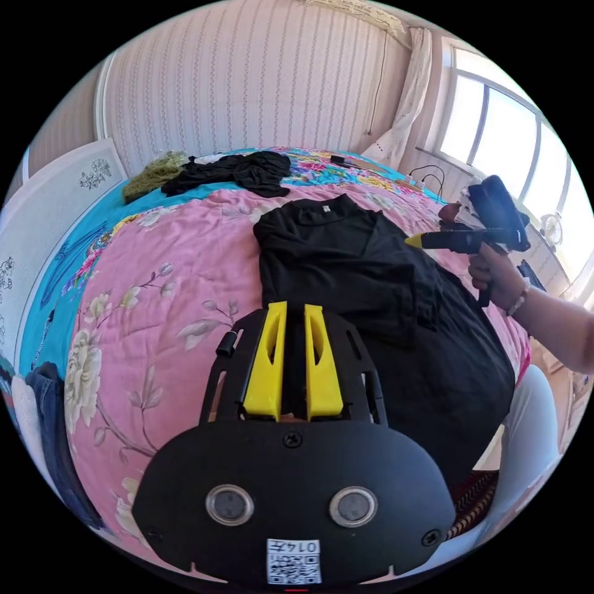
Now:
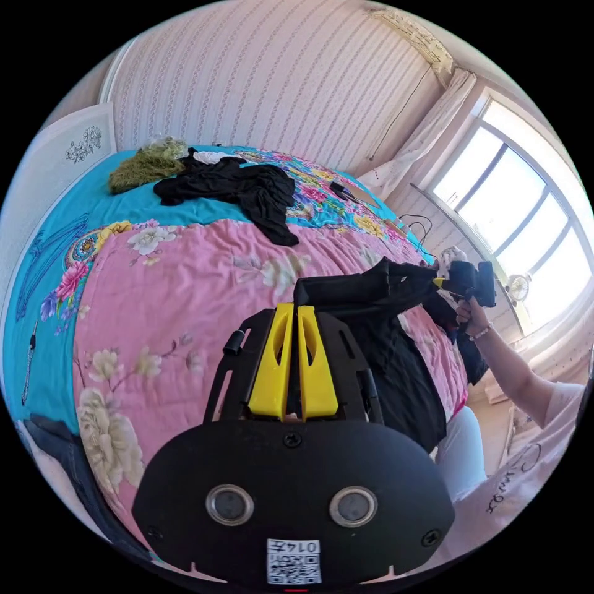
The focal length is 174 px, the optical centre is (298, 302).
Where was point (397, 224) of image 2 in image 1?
[409, 181]
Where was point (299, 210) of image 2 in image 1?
[296, 177]
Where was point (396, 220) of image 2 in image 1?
[408, 178]
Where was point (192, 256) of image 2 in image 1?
[185, 215]
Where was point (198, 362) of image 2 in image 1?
[171, 288]
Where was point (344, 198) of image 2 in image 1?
[346, 166]
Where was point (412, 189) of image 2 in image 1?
[419, 152]
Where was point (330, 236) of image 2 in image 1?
[329, 189]
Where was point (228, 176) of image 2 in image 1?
[224, 165]
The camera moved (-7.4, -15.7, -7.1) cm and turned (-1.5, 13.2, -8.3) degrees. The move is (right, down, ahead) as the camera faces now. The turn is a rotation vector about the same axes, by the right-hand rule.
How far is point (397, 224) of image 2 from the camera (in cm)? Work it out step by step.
In image 1: (409, 181)
Lens distortion: too large to triangulate
Depth ≈ 102.2 cm
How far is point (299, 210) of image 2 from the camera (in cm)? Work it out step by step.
In image 1: (296, 177)
Lens distortion: too large to triangulate
Depth ≈ 65.5 cm
